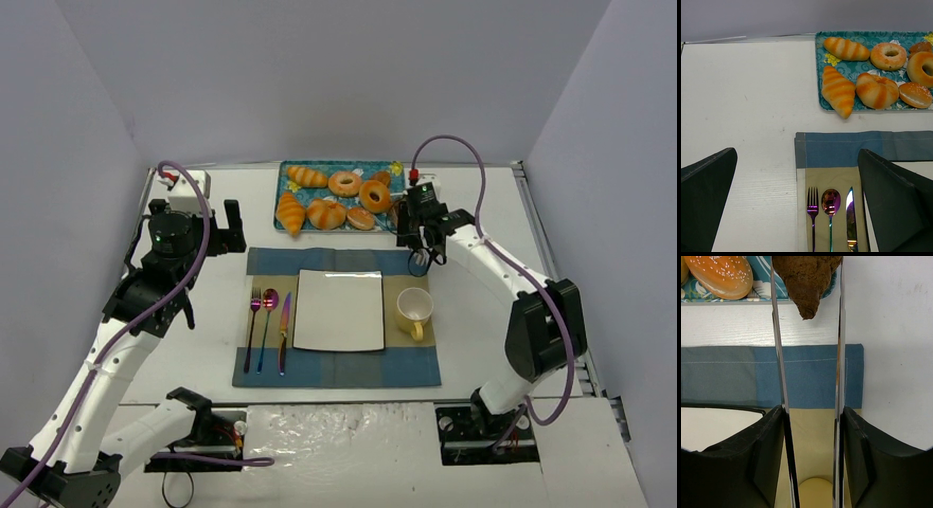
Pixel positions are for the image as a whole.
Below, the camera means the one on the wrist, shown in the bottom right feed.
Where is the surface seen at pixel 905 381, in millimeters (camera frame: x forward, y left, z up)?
(259, -125, 0)

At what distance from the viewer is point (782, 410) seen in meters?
0.137

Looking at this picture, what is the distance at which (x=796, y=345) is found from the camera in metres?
0.263

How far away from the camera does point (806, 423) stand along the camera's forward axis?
272 mm

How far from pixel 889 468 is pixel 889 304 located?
24.4 centimetres

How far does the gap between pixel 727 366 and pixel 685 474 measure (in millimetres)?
241

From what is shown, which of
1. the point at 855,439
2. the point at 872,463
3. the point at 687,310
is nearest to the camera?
the point at 872,463

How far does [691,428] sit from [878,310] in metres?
0.285

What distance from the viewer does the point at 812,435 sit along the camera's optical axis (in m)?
0.273

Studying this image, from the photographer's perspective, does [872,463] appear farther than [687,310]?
No

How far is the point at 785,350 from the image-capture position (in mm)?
263

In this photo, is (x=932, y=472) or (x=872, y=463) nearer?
(x=932, y=472)

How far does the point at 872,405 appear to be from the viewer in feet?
0.872

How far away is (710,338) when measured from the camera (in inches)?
10.57

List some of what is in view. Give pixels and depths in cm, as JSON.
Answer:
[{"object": "bread", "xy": [806, 283], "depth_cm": 18.2}]

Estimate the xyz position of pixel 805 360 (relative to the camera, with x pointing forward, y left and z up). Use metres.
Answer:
(0.262, 0.001, 0.027)

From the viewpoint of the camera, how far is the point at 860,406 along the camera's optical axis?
0.264 m

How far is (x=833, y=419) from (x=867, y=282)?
17.5 centimetres
